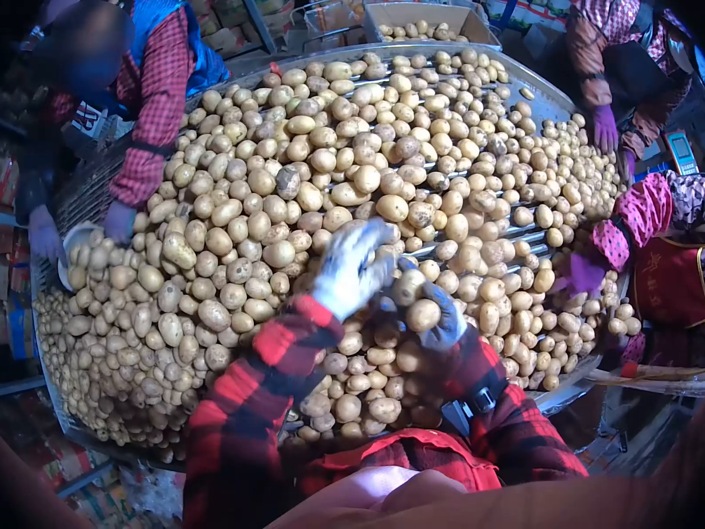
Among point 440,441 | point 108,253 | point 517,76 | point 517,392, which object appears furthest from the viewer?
point 517,76

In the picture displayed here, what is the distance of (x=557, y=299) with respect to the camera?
1.626 feet

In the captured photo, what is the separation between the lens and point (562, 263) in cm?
47.9

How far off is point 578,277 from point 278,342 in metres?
0.568

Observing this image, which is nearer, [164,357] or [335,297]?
[335,297]

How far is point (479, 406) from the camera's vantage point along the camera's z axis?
337 millimetres

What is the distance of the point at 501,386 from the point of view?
13.40 inches

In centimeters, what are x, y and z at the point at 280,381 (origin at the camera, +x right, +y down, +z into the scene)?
(-9.8, 15.9, 33.5)

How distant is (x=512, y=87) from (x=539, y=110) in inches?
4.29

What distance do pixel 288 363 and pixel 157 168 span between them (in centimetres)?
49.7

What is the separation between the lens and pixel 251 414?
30.4 centimetres

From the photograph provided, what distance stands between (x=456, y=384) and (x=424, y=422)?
0.433ft

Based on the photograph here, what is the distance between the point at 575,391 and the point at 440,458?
553 millimetres

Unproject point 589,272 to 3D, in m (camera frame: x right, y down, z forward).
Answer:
(0.482, 0.011, 0.392)

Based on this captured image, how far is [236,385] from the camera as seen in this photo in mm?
310

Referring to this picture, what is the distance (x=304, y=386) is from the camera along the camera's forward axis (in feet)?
1.213

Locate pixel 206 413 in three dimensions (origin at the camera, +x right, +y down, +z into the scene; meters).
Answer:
(-0.189, 0.192, 0.273)

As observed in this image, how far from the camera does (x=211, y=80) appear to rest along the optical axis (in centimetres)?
63.4

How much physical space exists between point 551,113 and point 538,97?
0.066 m

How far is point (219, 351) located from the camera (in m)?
0.450

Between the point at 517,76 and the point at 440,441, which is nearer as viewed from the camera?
the point at 440,441

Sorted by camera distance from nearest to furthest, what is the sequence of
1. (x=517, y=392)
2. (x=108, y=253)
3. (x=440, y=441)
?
(x=440, y=441) < (x=517, y=392) < (x=108, y=253)

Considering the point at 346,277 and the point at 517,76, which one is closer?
the point at 346,277
